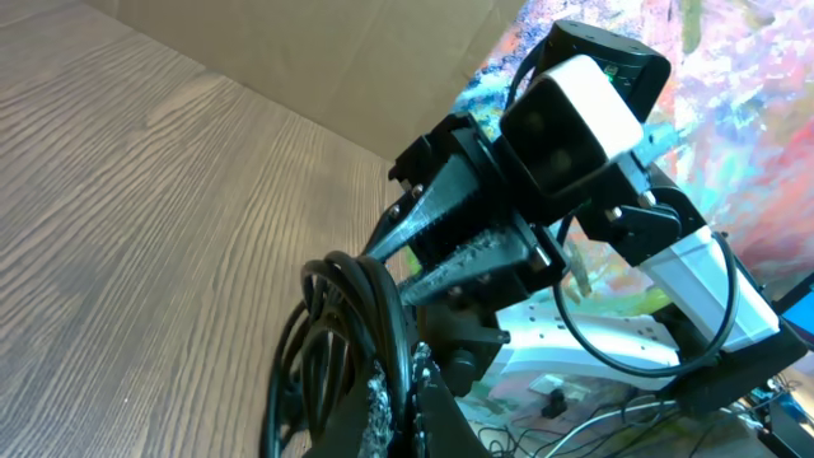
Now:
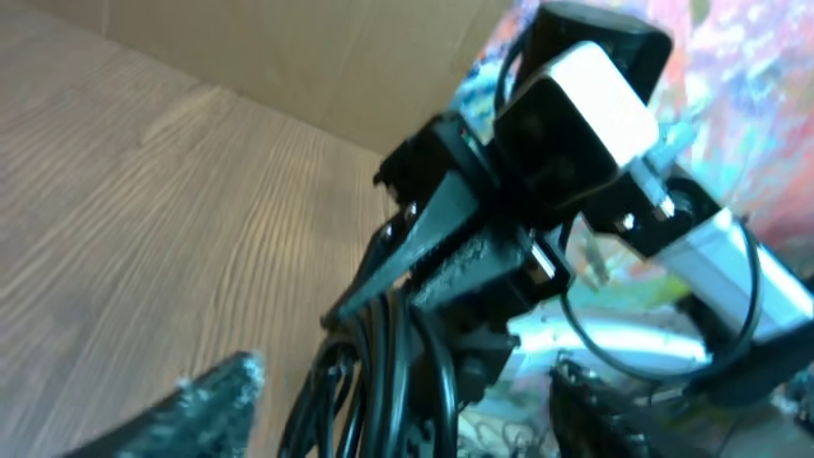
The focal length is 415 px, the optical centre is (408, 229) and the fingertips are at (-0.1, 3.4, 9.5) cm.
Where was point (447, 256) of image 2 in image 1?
[460, 242]
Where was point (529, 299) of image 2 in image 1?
[527, 288]
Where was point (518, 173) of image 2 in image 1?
[520, 165]
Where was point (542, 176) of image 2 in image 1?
[542, 168]
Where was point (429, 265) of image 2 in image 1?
[442, 245]
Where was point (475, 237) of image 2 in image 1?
[486, 230]
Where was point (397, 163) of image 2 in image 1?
[413, 156]
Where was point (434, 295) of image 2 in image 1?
[446, 274]
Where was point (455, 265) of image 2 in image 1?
[468, 249]
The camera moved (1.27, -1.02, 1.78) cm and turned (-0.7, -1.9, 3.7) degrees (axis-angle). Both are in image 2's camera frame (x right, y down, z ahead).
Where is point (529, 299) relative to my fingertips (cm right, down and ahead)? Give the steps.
Same point in image 1: (527, 288)
Lens distortion: small
With the camera's turn undone = (527, 288) rotated by (0.7, 1.9, -3.7) degrees = (545, 275)
Shift in y = 275 - 299 = -24 px
Pixels from centre = 275 - 229 = 46 px
Depth = (focal length × move down - pixels from centre × move ahead) / shift = (415 × (-1.02) - 46 × 1.78) / (-24) = (-423.3 - 81.88) / (-24) = -505.18 / (-24) = 21.0 cm
Right of the camera = (x - centre x) × depth / focal length = (529 - 408) × 21.0 / 415 = 6.1 cm
Down from the camera = (y - centre y) × depth / focal length = (299 - 229) × 21.0 / 415 = 3.5 cm
From the fingertips = (right, down, depth) - fingertips = (6.1, 3.5, 21.0) - (-0.1, 3.4, 9.5) = (6.2, 0.1, 11.5) cm
Would the fingertips close on that exact spot? no
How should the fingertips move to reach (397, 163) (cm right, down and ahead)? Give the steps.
Same point in image 1: (413, 156)
Lens distortion: small
With the camera's turn undone = (413, 156) rotated by (0.7, 1.9, -3.7) degrees = (422, 150)
Shift in x = 422 - 397 = 25 px
Pixels from centre = 422 - 408 = 14 px
Depth = (focal length × move right - pixels from centre × move ahead) / shift = (415 × 1.27 - 14 × 1.78) / 25 = (527.05 - 24.92) / 25 = 502.13 / 25 = 20.1 cm
Right of the camera = (x - centre x) × depth / focal length = (397 - 408) × 20.1 / 415 = -0.5 cm
Down from the camera = (y - centre y) × depth / focal length = (163 - 229) × 20.1 / 415 = -3.2 cm
From the fingertips = (right, down, depth) - fingertips = (-0.5, -3.2, 20.1) - (-0.1, 3.4, 9.5) = (-0.4, -6.6, 10.6) cm
Would the fingertips close on that exact spot? no
